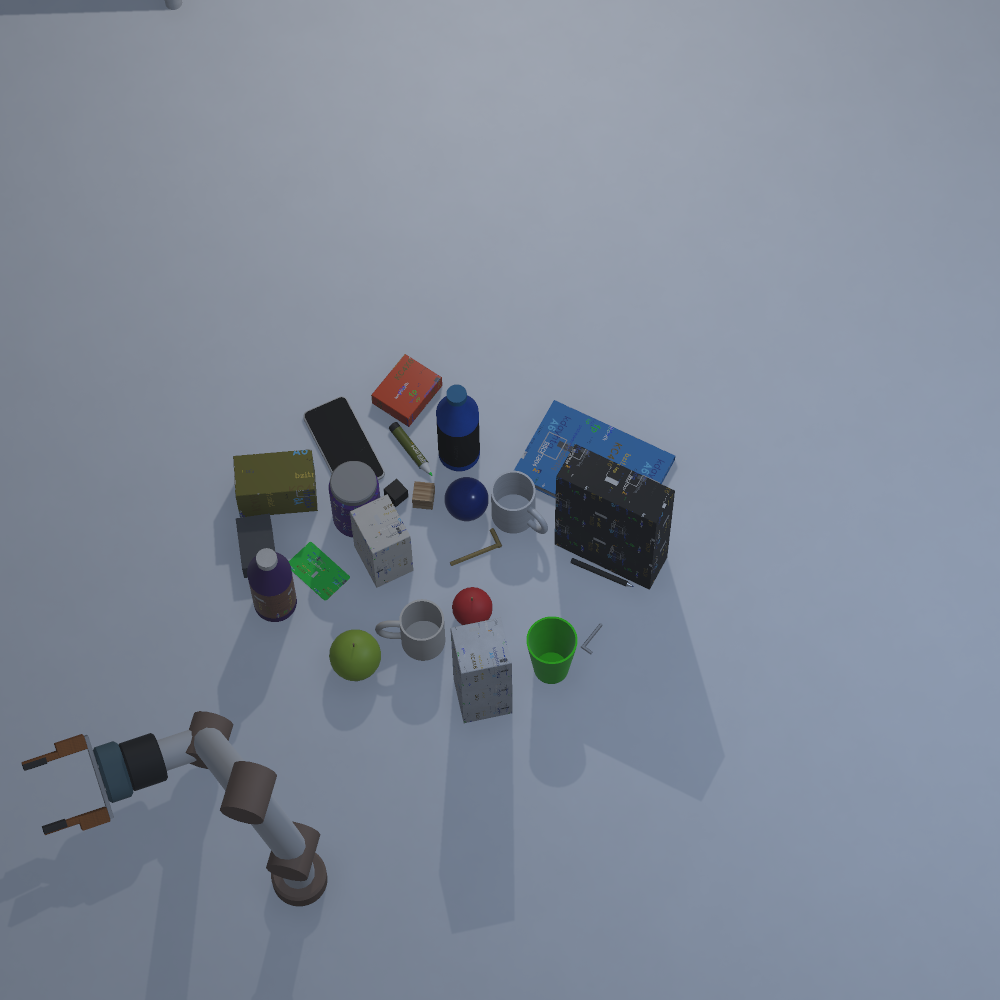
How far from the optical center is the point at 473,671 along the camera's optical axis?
4.00 m

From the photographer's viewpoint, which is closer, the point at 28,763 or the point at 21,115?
the point at 28,763

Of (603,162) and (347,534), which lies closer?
(347,534)

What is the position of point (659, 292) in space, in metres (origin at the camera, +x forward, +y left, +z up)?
(4.474, -0.249, 0.325)

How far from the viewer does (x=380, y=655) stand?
417.8 cm

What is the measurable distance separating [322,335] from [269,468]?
28.5 centimetres

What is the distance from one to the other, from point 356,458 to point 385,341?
0.686 feet

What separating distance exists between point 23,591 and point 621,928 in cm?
102.4

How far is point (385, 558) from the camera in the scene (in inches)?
164.87

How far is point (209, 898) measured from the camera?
13.347ft

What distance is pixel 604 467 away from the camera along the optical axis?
13.390 feet

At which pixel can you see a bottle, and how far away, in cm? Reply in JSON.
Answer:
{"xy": [458, 429], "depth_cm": 421.8}

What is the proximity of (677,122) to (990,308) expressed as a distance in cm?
58.8

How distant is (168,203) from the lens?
4.55 metres

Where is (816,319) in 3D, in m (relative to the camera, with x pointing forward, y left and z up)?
(4.452, -0.493, 0.281)

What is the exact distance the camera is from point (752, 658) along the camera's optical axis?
4216 mm

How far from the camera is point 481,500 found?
4.27m

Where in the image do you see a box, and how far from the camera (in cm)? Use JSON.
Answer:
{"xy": [382, 540], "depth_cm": 416.0}

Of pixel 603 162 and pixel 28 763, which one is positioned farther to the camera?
pixel 603 162
